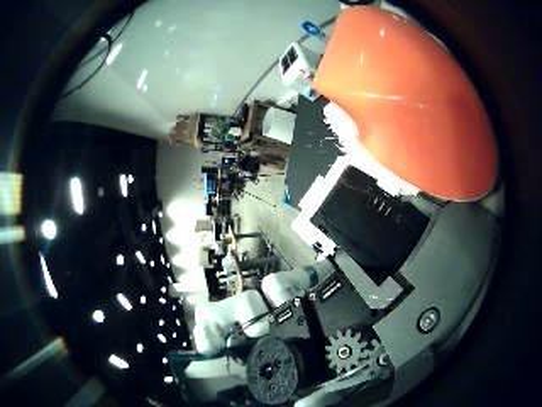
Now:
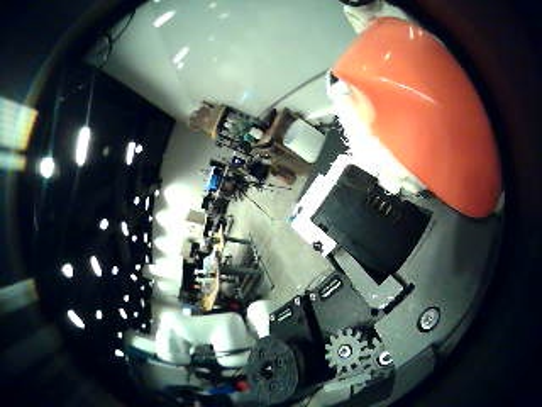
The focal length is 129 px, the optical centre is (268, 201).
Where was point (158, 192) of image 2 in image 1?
[161, 213]
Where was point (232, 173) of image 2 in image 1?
[226, 174]
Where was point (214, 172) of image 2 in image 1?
[207, 178]
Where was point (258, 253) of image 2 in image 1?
[270, 241]
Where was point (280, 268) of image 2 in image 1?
[294, 250]
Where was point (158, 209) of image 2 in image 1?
[166, 229]
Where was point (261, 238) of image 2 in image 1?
[269, 226]
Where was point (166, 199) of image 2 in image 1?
[171, 217]
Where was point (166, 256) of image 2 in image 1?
[187, 271]
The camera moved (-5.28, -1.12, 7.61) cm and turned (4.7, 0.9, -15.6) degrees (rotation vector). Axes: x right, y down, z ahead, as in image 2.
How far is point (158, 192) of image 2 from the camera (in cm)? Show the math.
Match in image 1: (161, 213)
Lens distortion: too large to triangulate
Depth by eye ≈ 479.3 cm
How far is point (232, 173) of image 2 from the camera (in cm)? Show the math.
Match in image 1: (226, 174)
Lens distortion: small
With the camera's turn undone = (226, 174) rotated by (-4.7, -0.9, 15.6) degrees = (232, 174)
Shift in y = 174 - 173 = 1 px, too small to triangulate
Depth by eye ≈ 483.9 cm
